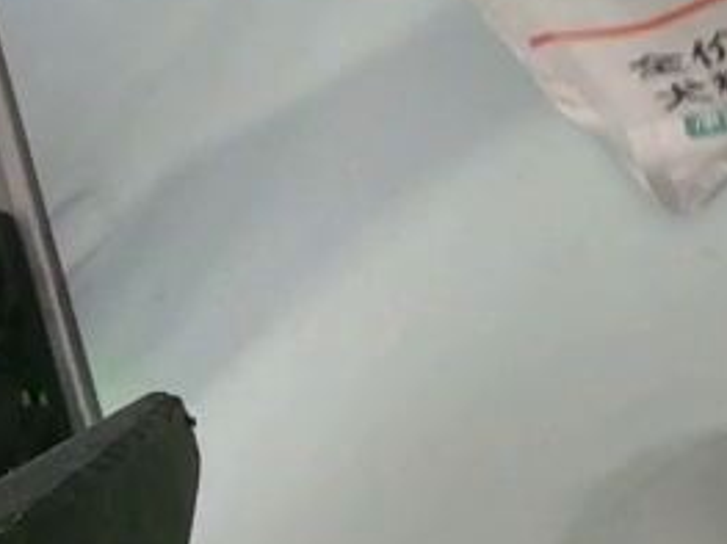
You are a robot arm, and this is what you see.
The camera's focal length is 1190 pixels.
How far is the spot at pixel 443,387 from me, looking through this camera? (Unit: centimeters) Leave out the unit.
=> 45.1
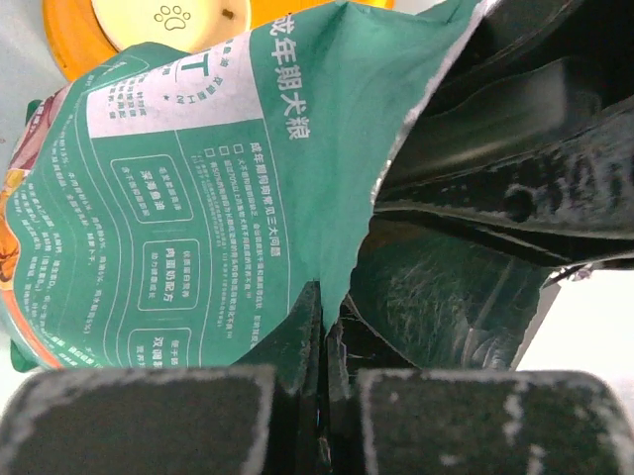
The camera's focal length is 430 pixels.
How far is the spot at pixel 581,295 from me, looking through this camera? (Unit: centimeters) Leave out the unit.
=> 58.2
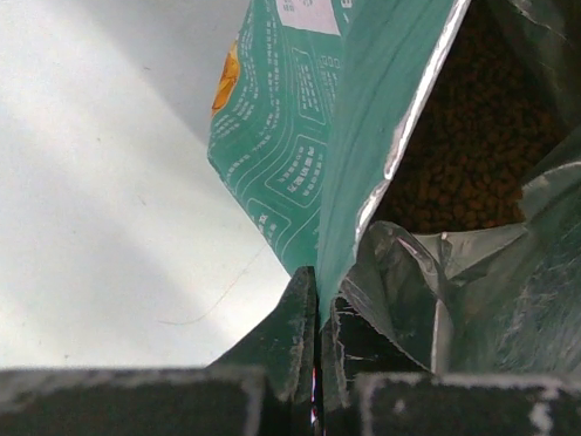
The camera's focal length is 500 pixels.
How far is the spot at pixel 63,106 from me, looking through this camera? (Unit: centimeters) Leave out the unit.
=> 46.3
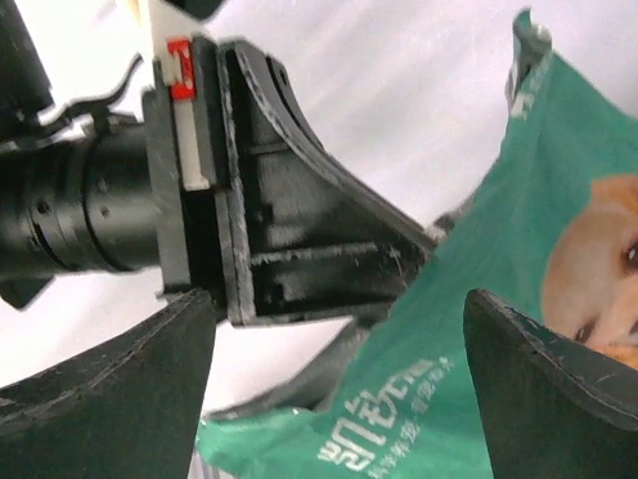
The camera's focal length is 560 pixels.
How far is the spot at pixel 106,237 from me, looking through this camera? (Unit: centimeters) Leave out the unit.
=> 20.1
